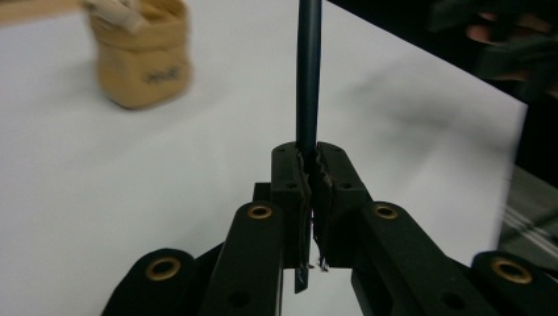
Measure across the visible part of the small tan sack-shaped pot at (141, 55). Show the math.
Real size ≈ 7.1 cm
Edge pixels: (98, 55), (188, 50)
Size in pixels = sqrt((188 - 98)^2 + (55 - 50)^2) = 90 px
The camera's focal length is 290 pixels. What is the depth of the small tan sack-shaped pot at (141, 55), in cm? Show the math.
Depth = focal length * real size / size in pixels = 290 * 7.1 / 90 = 22.9 cm
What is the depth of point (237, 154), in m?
0.25
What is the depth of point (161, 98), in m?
0.26
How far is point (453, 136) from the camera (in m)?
0.33
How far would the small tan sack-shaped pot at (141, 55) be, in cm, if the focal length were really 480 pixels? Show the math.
Depth = focal length * real size / size in pixels = 480 * 7.1 / 90 = 37.9 cm
